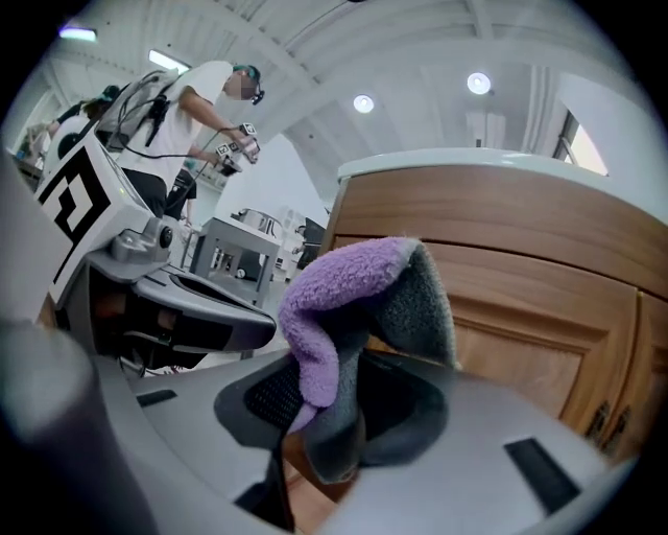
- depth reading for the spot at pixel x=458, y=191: 95 mm
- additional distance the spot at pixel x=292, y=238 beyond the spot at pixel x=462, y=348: 3776 mm
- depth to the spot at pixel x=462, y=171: 94 mm
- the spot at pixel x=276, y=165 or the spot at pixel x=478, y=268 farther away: the spot at pixel x=276, y=165
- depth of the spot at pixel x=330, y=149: 4631 mm
